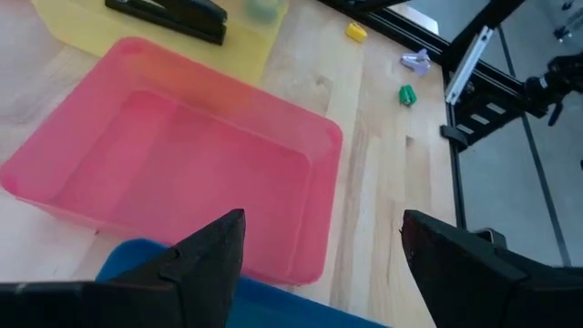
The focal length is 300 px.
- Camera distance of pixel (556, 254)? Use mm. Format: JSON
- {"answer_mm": 1918}
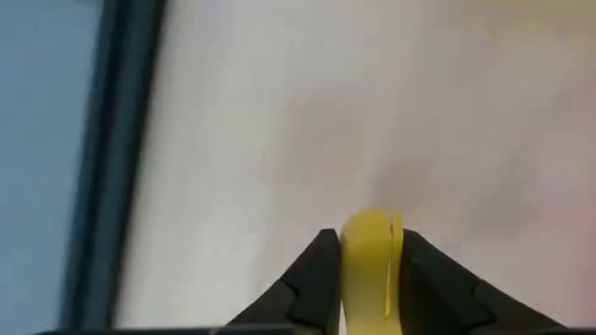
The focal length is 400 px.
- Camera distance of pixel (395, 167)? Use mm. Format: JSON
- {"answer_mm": 186}
